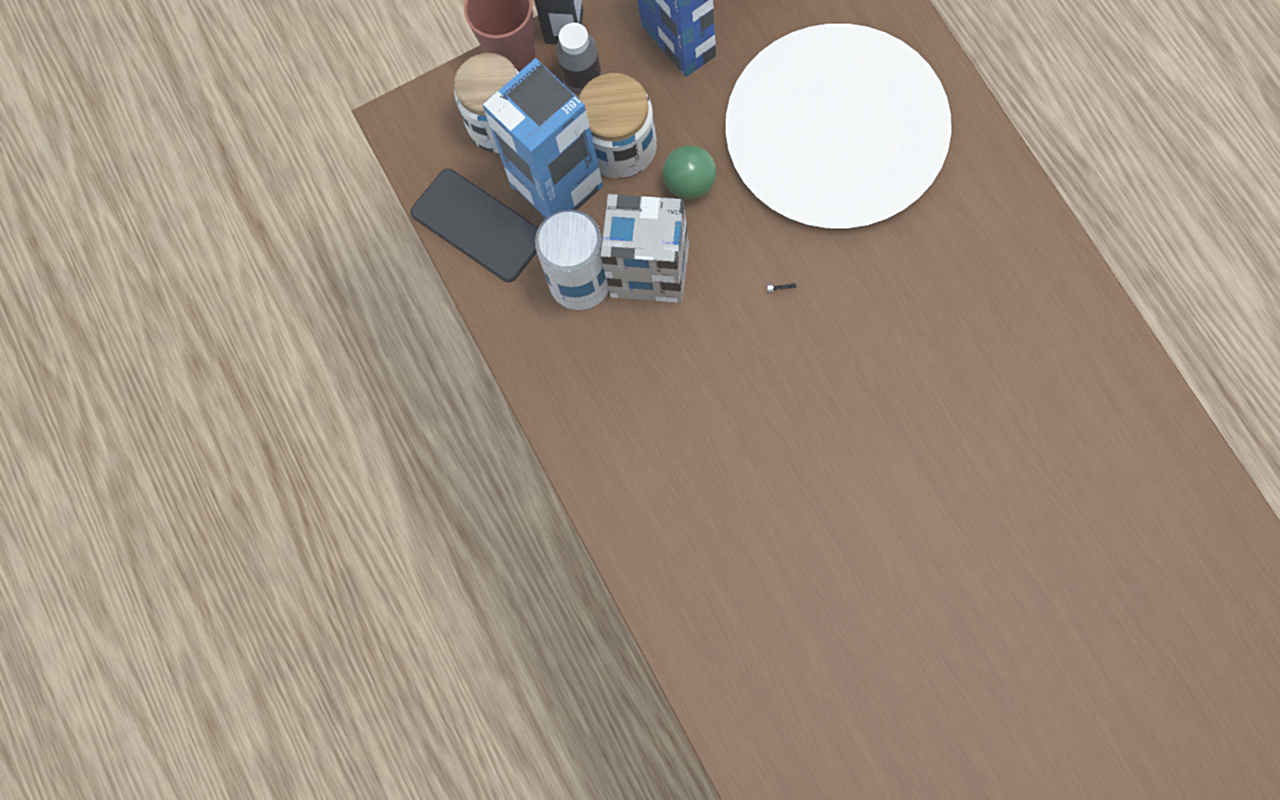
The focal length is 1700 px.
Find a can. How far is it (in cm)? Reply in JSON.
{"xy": [572, 259], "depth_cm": 168.2}
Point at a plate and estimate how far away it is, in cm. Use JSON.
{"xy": [838, 125], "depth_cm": 183.2}
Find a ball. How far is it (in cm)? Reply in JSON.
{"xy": [689, 172], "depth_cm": 177.4}
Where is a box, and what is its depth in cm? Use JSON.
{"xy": [544, 141], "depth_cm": 164.1}
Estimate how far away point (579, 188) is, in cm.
179.0
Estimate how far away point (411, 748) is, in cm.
229.0
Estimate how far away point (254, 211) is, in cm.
253.3
